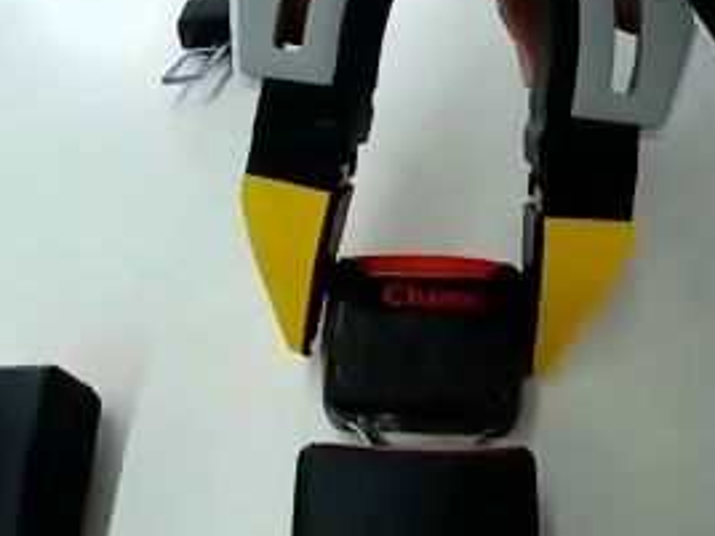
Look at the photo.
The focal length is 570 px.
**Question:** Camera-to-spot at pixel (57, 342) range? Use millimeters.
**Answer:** Approximately 168 millimeters.

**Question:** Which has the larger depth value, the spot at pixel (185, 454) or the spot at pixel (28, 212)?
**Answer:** The spot at pixel (28, 212) is the farther one.

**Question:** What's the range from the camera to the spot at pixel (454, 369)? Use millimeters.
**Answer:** Roughly 129 millimeters.

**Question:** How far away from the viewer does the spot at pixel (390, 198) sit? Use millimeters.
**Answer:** I'd say 188 millimeters.

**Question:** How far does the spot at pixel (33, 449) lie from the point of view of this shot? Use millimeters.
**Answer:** 119 millimeters from the camera.

